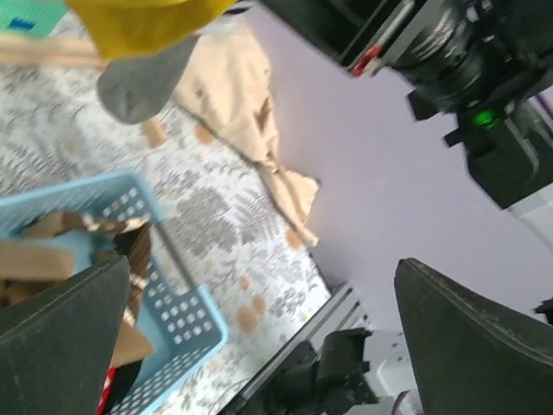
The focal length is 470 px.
What's the distance from my viewpoint to the point at (115, 12)? Give it in inches.
9.5 inches
Give an estimate of the distance between the point at (73, 388) and the point at (151, 61). Give it in inches.
15.8 inches
quick check: the point at (151, 61) or the point at (298, 82) closer to cam?
The point at (151, 61)
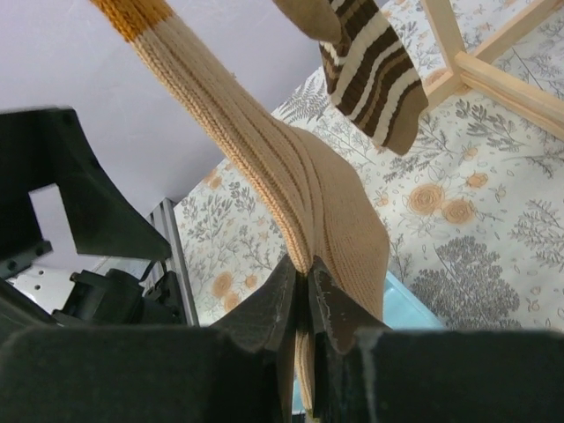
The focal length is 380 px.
What's the distance from my viewpoint to the point at (372, 192)? Give it in inches.
18.1 inches
Give an estimate of the distance between the point at (249, 67) and the point at (536, 249). Give it in inches.
21.9 inches
quick check: the point at (290, 85) or the point at (443, 297) closer to cam?
The point at (443, 297)
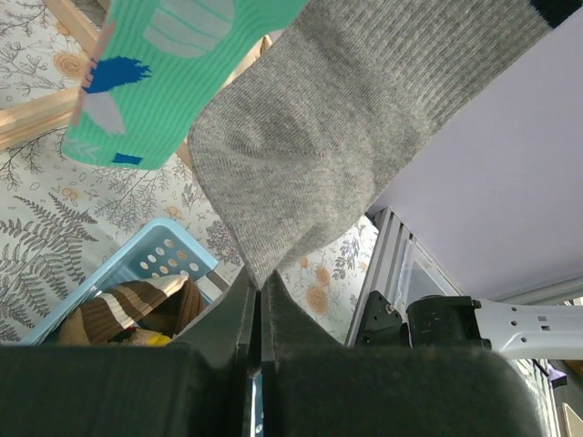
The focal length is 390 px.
What's the distance from my viewpoint to the point at (346, 206)? Give it in inches.
5.9 inches
Give an estimate of the distance between the point at (539, 228) and the point at (517, 22). Give it in inches.
26.6 inches
quick check: the point at (517, 22) or the point at (539, 228) closer to cam?
The point at (517, 22)
